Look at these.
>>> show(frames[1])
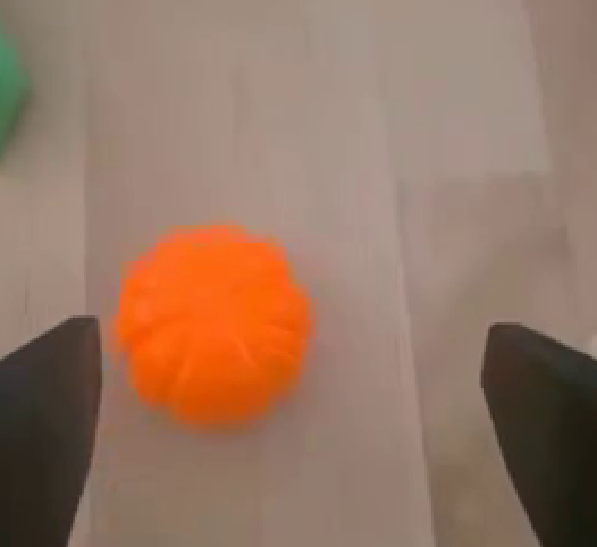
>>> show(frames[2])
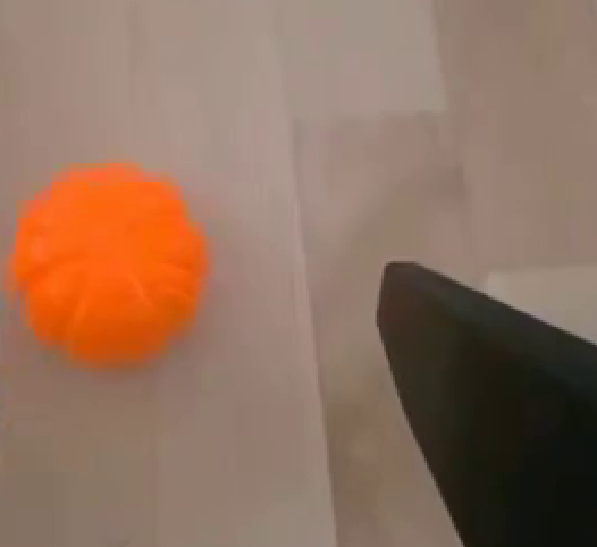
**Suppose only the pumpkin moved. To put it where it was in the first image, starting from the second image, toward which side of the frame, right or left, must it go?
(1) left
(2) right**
(2)

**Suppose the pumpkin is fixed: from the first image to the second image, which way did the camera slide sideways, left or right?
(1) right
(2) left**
(1)

